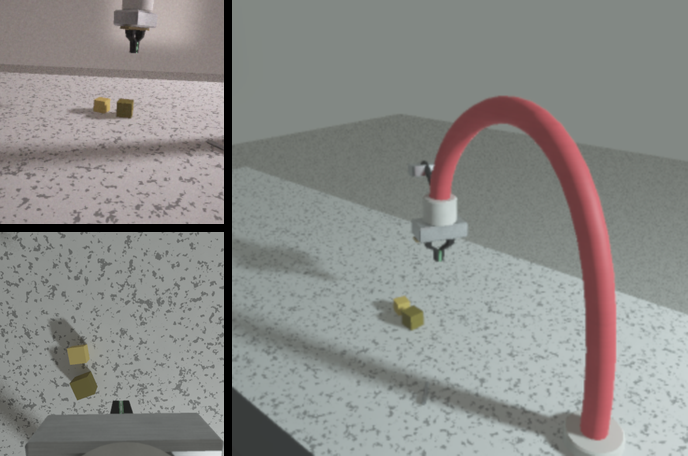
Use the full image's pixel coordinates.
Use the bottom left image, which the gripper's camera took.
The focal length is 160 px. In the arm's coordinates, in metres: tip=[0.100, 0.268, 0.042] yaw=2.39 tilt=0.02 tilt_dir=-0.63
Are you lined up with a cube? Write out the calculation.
Cube: pixel (83, 385)
Where the gripper would land: (120, 370)
Offset right in the image: about -0.062 m
Offset up in the image: about -0.016 m
Image right, in the arm's axes = (cos(yaw), sin(yaw)) = (cos(2.39), sin(2.39)) = (-0.731, 0.683)
Image up, in the arm's axes = (-sin(yaw), cos(yaw)) = (-0.683, -0.731)
Move = offset right * image right + offset up * image up = -0.062 * (-0.731, 0.683) + (-0.016) * (-0.683, -0.731) = (0.056, -0.031) m
New position = tip + move = (0.100, 0.268) + (0.056, -0.031) = (0.156, 0.237) m
Distance to move = sqrt(0.056^2 + (-0.031)^2) = 0.064 m
Lined up (within 0.02 m)? 0.064 >= 0.02, so no
